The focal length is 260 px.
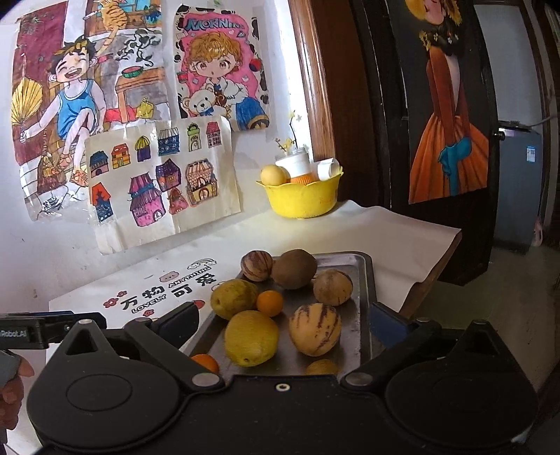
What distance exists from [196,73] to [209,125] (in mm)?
140

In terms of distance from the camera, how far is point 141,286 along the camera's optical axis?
43.1 cm

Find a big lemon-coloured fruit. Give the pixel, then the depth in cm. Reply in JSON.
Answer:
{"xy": [251, 337], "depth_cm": 22.6}

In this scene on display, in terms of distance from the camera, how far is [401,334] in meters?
0.089

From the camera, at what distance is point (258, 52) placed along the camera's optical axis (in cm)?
58.7

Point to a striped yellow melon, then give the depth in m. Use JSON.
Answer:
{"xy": [315, 329], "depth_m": 0.229}

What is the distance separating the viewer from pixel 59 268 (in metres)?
0.407

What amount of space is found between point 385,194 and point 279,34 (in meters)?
0.629

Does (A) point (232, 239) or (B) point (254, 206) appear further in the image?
(B) point (254, 206)

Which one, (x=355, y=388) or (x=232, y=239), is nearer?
(x=355, y=388)

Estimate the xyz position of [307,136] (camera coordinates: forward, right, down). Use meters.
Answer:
(0.690, 0.070, -0.292)

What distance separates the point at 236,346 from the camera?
22.6 centimetres

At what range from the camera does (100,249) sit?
0.450m

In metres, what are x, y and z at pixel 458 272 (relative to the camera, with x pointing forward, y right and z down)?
(1.144, 0.920, 0.164)

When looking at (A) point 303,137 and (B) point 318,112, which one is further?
(A) point 303,137

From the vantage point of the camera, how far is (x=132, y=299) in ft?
1.284

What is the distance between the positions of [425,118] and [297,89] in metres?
0.495

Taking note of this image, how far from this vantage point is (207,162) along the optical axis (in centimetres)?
58.7

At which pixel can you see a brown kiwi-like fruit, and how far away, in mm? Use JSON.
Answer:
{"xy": [294, 268], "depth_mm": 350}

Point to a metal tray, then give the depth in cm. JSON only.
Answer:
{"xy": [353, 265], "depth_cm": 39.0}

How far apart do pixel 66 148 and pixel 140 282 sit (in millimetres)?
322
